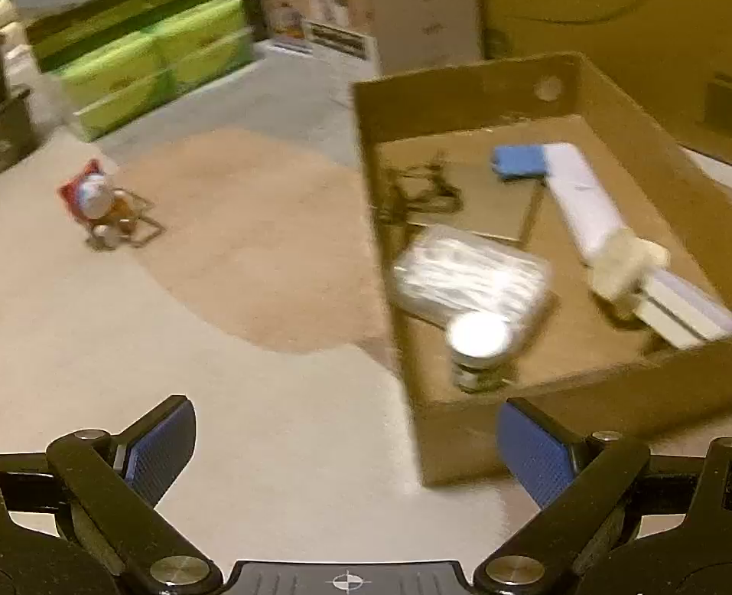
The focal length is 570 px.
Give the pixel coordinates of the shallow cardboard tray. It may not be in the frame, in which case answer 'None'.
column 600, row 412
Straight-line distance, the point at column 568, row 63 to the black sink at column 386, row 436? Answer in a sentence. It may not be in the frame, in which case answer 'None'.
None
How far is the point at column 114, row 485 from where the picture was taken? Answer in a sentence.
The point at column 114, row 485 lies at roughly 7.4 cm from the camera.
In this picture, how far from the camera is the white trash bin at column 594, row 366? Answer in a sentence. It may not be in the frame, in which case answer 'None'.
None
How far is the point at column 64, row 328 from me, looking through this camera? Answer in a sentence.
The depth of the point at column 64, row 328 is 39.2 cm.
